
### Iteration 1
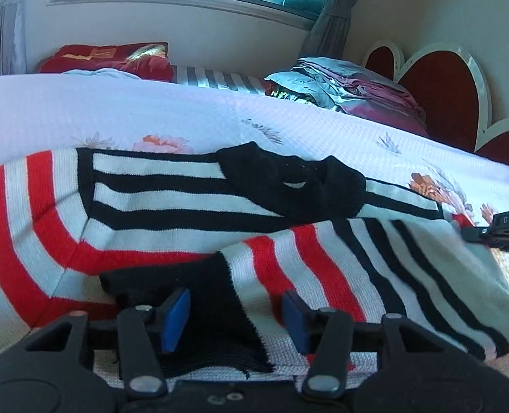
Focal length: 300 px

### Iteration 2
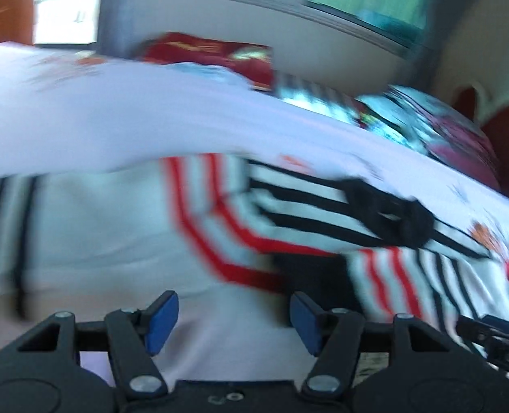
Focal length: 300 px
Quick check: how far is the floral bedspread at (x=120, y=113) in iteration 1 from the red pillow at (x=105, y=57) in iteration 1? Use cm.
Approx. 121.9 centimetres
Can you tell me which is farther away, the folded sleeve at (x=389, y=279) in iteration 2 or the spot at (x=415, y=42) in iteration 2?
The spot at (x=415, y=42) in iteration 2
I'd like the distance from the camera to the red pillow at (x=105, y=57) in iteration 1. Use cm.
Approx. 120.0 centimetres
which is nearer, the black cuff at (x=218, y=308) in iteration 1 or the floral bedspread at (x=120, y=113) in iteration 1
The black cuff
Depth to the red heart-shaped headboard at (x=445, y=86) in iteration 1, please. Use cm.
Approx. 117.1 centimetres
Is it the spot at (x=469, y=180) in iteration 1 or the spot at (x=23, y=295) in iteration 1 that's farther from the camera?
The spot at (x=469, y=180) in iteration 1
